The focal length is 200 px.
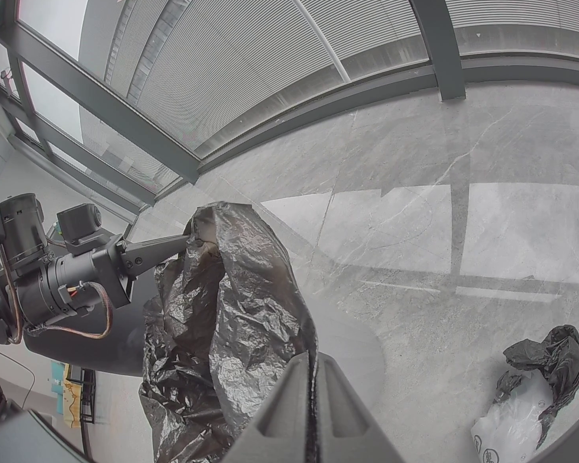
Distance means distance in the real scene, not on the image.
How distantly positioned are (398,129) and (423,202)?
0.244 meters

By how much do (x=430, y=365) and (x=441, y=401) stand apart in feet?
0.175

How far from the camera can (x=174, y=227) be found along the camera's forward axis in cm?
122.2

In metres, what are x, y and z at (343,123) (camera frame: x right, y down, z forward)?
(0.168, -0.348, 0.607)

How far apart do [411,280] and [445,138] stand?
1.072 feet

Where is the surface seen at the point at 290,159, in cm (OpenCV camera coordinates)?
(0.2, -24.3, 68.4)

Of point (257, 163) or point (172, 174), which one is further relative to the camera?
point (172, 174)

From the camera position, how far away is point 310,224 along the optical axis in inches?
18.89

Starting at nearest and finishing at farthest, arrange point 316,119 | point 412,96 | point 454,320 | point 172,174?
point 454,320 → point 412,96 → point 316,119 → point 172,174

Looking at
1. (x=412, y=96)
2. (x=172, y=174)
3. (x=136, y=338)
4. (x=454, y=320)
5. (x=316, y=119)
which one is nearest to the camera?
(x=454, y=320)

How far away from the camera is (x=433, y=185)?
32.8 centimetres

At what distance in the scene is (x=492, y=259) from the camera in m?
0.212

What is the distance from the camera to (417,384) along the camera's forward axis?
7.93 inches

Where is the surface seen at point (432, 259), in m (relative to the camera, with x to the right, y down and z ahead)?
(0.222, 0.041, 0.273)

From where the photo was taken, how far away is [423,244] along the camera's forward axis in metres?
0.293

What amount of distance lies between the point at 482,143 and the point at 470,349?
1.256ft

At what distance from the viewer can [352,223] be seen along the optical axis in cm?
40.5

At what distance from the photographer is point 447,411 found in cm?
15.7

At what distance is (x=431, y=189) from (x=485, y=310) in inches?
9.02

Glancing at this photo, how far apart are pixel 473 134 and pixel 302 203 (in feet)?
1.416

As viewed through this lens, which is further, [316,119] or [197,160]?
[197,160]

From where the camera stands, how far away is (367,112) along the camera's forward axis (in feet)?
1.844

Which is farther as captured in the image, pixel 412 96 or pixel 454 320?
pixel 412 96
